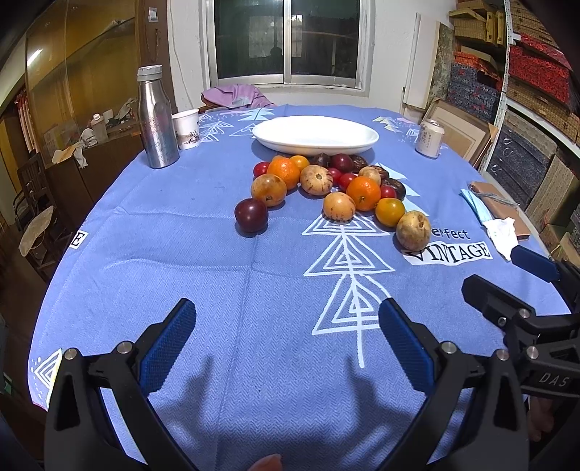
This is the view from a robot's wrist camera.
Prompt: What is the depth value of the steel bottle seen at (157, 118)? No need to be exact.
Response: 32 centimetres.

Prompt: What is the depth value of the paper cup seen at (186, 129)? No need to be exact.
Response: 42 centimetres.

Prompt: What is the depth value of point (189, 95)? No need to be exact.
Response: 123 centimetres.

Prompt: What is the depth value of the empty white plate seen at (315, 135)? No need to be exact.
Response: 47 centimetres.

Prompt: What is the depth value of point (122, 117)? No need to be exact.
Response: 106 centimetres.

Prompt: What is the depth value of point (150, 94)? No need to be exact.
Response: 29 centimetres.

